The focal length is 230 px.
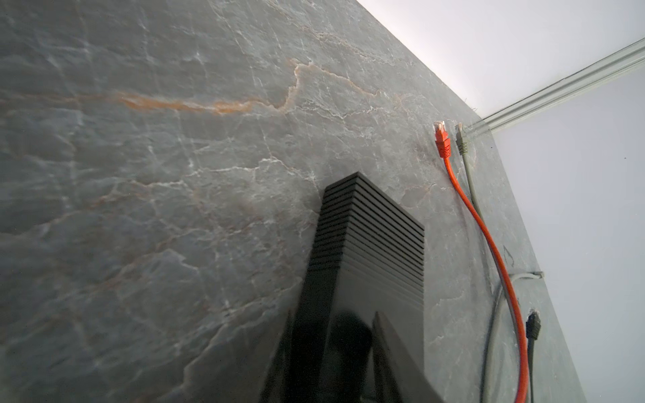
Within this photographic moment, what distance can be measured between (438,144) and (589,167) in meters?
0.49

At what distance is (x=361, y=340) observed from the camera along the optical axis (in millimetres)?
94

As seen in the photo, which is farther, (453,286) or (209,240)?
(453,286)

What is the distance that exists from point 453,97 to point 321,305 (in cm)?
45.7

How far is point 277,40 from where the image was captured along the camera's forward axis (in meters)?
0.15

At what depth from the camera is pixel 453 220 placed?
25.6 centimetres

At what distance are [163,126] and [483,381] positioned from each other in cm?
29.1

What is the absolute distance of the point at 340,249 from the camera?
0.333 ft

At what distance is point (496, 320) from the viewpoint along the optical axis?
0.25 metres

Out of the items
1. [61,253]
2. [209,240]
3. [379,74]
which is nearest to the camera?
[61,253]

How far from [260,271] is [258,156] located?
53mm

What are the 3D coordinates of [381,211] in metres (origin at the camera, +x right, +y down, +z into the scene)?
(0.030, 0.007, 0.125)

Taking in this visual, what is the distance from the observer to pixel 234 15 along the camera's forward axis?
133 mm

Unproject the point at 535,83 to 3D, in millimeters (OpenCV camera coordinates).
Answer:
(477, -246, 519)

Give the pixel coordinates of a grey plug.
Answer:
[460, 140]

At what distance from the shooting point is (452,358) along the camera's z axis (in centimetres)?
17.9

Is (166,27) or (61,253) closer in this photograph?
(61,253)

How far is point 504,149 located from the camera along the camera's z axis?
1.963 feet
